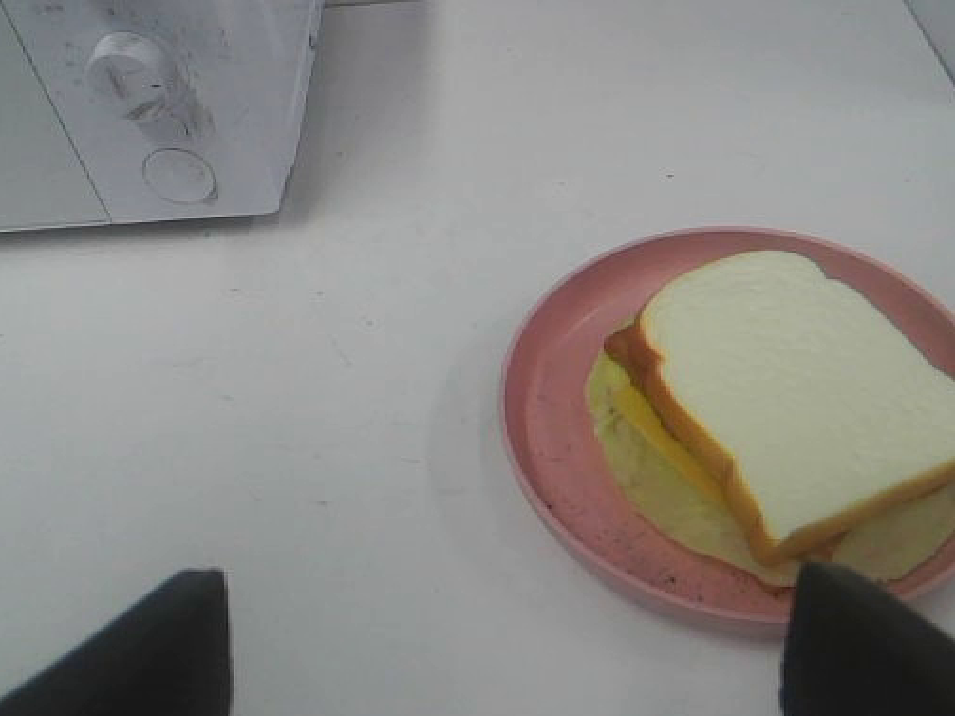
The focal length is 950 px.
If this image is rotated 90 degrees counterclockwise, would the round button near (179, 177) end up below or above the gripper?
below
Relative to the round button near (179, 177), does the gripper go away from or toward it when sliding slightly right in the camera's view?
away from
